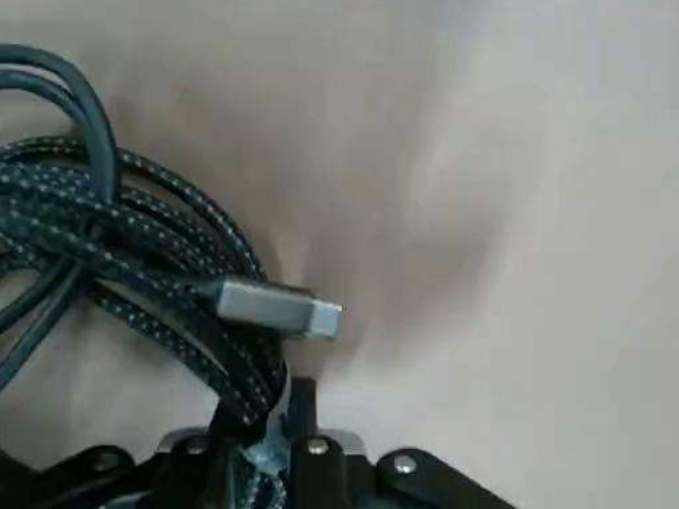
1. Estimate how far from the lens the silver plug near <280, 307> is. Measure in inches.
Close to 4.5 inches.
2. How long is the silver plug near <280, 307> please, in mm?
I'd guess 28 millimeters.
